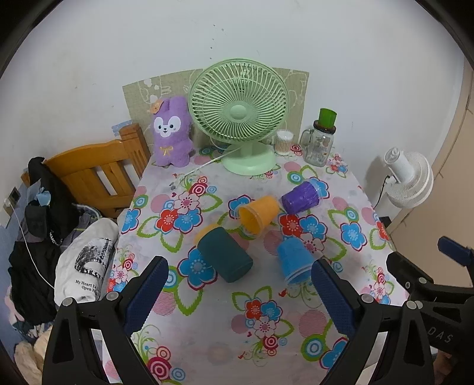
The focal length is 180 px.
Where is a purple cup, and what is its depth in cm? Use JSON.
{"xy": [302, 198], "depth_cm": 40.3}
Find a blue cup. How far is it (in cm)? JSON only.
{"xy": [296, 261], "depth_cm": 29.9}
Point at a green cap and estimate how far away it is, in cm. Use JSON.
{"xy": [326, 119], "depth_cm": 44.6}
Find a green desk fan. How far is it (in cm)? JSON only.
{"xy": [237, 102], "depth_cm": 32.6}
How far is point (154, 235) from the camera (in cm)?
40.8
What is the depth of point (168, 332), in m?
0.268
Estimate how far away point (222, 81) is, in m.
0.290
